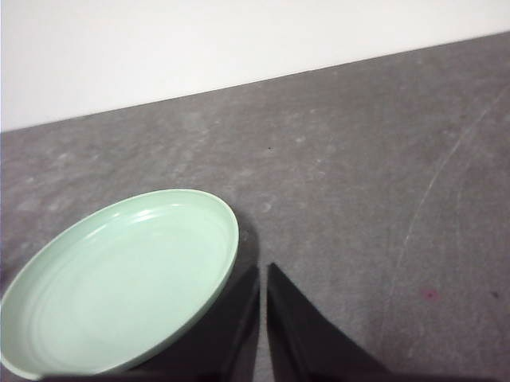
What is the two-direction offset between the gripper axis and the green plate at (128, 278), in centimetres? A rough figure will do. 12 left and 11 down
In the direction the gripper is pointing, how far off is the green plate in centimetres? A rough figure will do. 16
